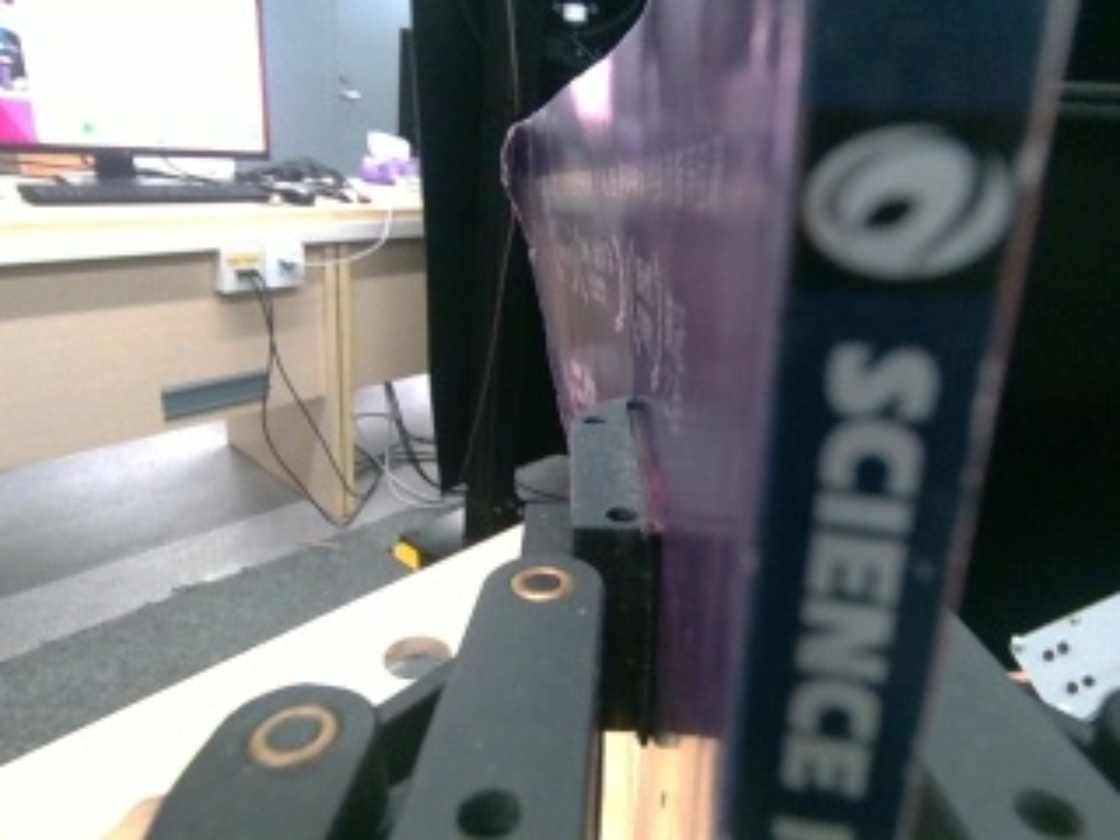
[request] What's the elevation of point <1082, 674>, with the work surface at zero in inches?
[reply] 8.2 in
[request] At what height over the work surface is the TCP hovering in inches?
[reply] 14.3 in
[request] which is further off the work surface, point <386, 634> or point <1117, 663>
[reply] point <1117, 663>
